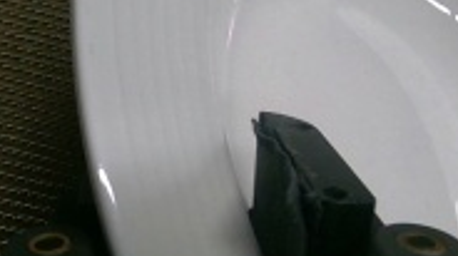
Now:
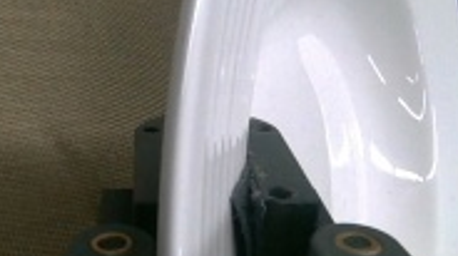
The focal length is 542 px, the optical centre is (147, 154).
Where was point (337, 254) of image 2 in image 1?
on the gripper
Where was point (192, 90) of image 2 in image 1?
moved
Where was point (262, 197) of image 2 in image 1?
on the gripper
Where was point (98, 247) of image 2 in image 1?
on the gripper
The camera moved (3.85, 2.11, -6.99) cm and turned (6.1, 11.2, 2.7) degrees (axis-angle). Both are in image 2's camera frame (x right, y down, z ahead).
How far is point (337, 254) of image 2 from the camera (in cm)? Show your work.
Match in image 1: it moves with the camera, so can't triangulate
Depth by eye ≈ 7.1 cm
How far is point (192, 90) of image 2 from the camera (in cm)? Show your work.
Match in image 1: it moved, so can't triangulate
Depth by eye ≈ 7.4 cm
